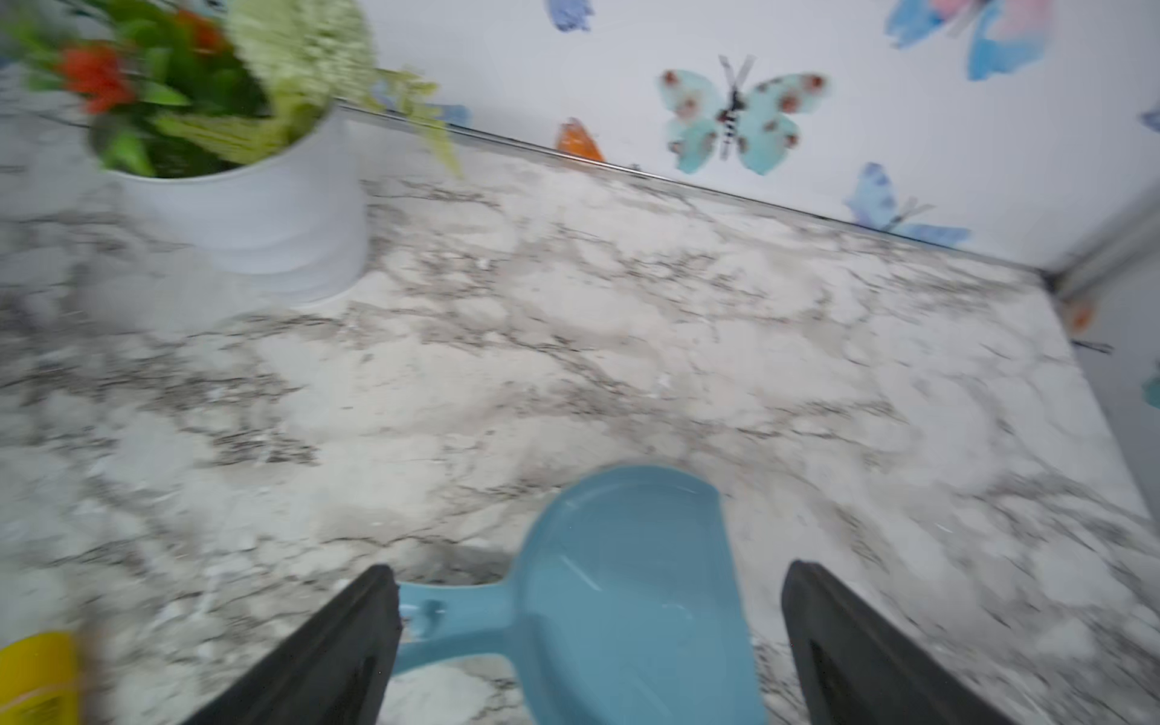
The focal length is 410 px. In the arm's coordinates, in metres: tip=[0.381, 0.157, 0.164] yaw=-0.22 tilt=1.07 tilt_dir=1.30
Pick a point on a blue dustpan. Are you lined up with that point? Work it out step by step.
Blue dustpan: at (629, 565)
Where the gripper would land if it went straight down: (560, 630)
Gap right in the image ~ 0.039 m
Gap up in the image ~ 0.031 m
Image right, in the arm's axes = (cos(yaw), sin(yaw)) = (cos(-0.22), sin(-0.22)) = (0.976, -0.218)
Image up, in the arm's axes = (-sin(yaw), cos(yaw)) = (0.218, 0.976)
Move = gap right * image right + gap up * image up = 0.039 * (0.976, -0.218) + 0.031 * (0.218, 0.976) = (0.045, 0.022) m
New position = tip + move = (0.381, 0.157) + (0.045, 0.022) = (0.426, 0.179) m
Length of the move = sqrt(0.045**2 + 0.022**2) = 0.050 m
Lined up (within 0.02 m)? 0.050 >= 0.02, so no
